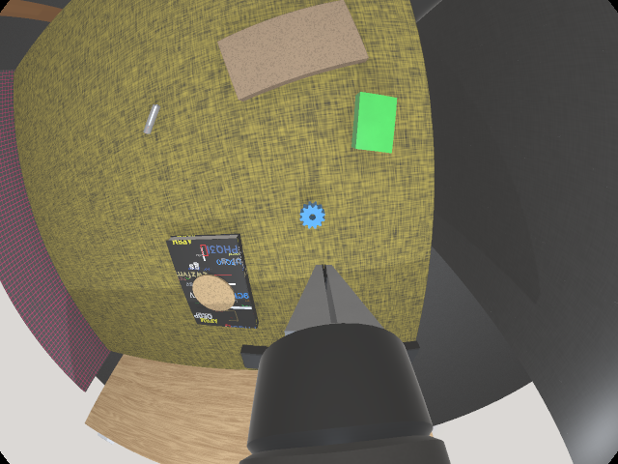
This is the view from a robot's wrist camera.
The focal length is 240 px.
camera distance: the block at (374, 122) less than the book at (217, 263)? (yes/no)
Yes
Is it the case that the box at (292, 48) lies farther from the camera than the battery at (152, 119)? (yes/no)
No
Give the 3D distance separating the book at (217, 263) and point (290, 89). Use cm.
30.9 centimeters
